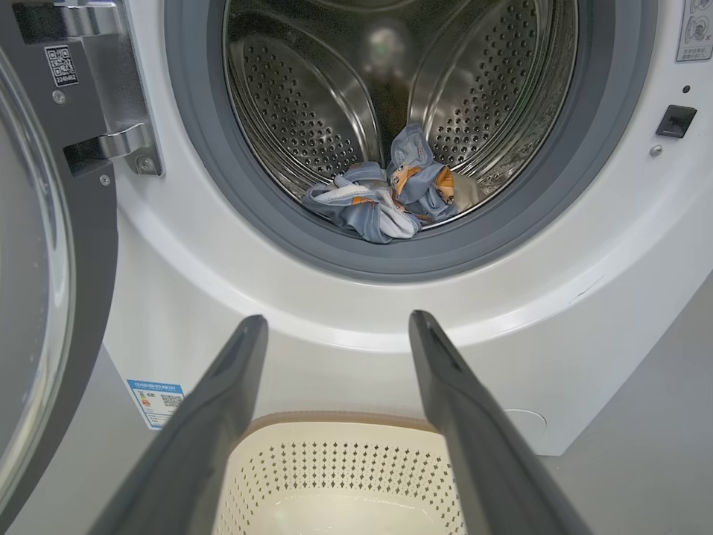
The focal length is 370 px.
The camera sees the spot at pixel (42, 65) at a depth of 17 cm.
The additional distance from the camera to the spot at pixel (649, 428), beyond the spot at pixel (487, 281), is 22 cm.
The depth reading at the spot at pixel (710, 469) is 50 cm.
